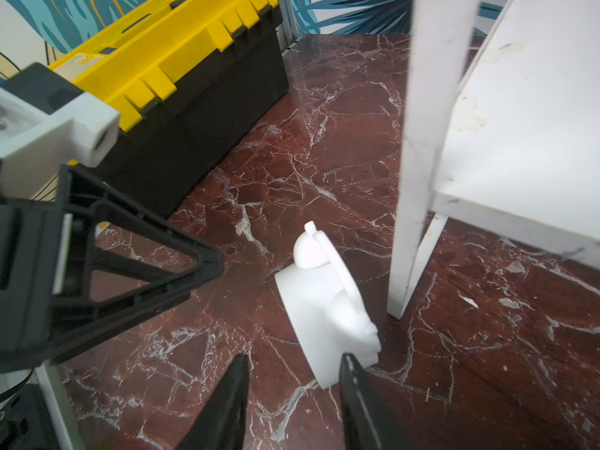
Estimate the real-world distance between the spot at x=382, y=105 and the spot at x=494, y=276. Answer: 0.266 meters
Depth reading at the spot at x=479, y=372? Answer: 0.194 meters
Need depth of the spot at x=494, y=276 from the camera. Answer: 0.225 meters
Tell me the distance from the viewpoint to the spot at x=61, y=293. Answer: 0.085 meters
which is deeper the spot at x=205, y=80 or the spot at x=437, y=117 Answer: The spot at x=205, y=80
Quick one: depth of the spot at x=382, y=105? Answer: 0.384 meters
